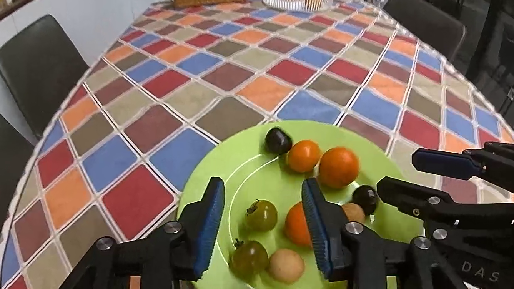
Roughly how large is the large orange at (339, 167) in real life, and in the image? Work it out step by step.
Actual span ≈ 3.9 cm
Endpoints: (336, 189), (342, 146)
Apparent span = √((342 − 336)² + (189 − 146)²) = 43 px
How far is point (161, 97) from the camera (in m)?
0.339
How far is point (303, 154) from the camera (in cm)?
22.1
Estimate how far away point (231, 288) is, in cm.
14.5
